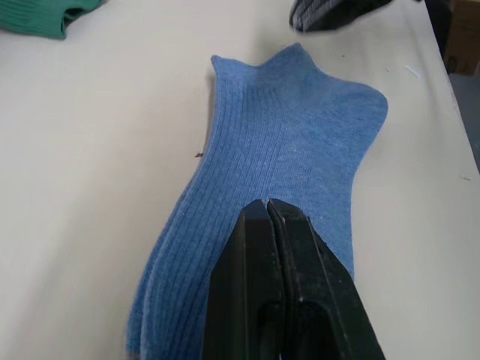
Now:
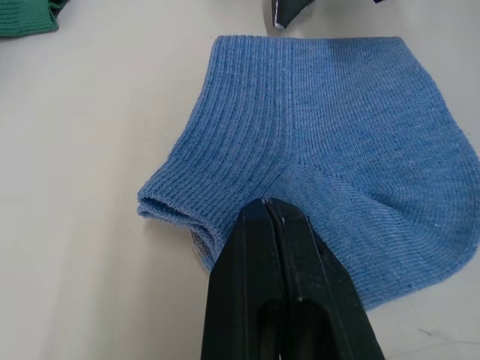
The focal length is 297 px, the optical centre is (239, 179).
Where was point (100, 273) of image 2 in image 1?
[31, 291]
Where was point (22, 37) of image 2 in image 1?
[27, 34]
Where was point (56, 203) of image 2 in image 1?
[9, 210]
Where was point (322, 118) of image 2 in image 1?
hidden
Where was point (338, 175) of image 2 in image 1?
hidden
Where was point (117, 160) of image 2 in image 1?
[82, 184]
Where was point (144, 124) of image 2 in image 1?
[117, 156]
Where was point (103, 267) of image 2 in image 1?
[37, 285]
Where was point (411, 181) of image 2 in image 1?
hidden
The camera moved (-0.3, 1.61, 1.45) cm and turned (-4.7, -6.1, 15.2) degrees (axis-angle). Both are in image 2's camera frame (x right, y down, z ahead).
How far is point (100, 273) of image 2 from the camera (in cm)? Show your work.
In image 1: (31, 291)
Lens distortion: small
Corrected for the turn = (31, 291) rotated by (4.7, 6.1, -15.2) degrees = (110, 300)
Disparity in y = 300 - 273 = 27 px
Pixels from centre = 300 - 179 = 121 px
Depth = (focal length * move down - pixels from centre * move ahead) / disparity = (297 * 1.61 - 121 * 1.45) / 27 = (478.17 - 175.45) / 27 = 302.72 / 27 = 11.2 cm
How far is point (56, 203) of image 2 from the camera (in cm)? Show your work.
In image 1: (9, 210)
Lens distortion: small
Corrected for the turn = (9, 210) rotated by (4.7, 6.1, -15.2) degrees = (69, 235)
Disparity in y = 235 - 203 = 32 px
Pixels from centre = 235 - 179 = 56 px
Depth = (focal length * move down - pixels from centre * move ahead) / disparity = (297 * 1.61 - 56 * 1.45) / 32 = (478.17 - 81.2) / 32 = 396.97 / 32 = 12.4 cm
